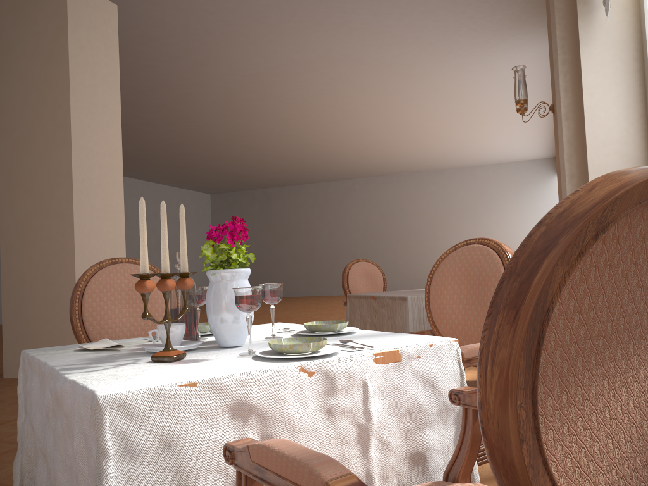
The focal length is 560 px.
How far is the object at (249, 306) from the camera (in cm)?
113.1
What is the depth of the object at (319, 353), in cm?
111.0
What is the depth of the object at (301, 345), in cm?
111.0
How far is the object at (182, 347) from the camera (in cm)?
125.6
